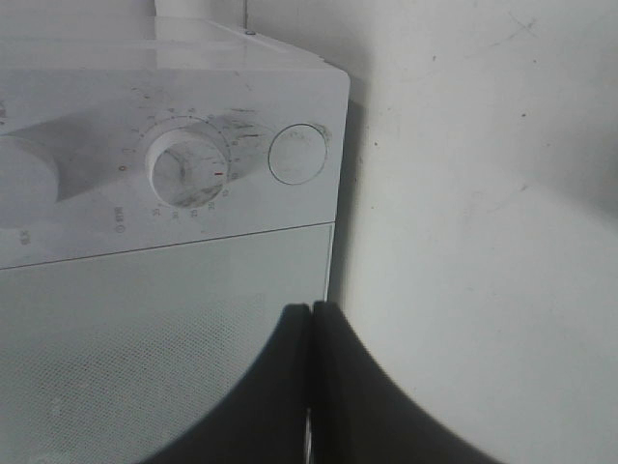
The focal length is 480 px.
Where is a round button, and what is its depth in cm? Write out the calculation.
Pixel: (296, 159)
Edge pixels: (297, 125), (297, 184)
Size in pixels = 184 - 125 = 59 px
Actual size ~ 3.4 cm
Distance from the camera = focal length * actual size / size in pixels = 480 * 3.4 / 59 = 27.7 cm
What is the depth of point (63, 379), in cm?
26.8
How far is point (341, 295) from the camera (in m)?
0.344
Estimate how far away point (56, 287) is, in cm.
24.4
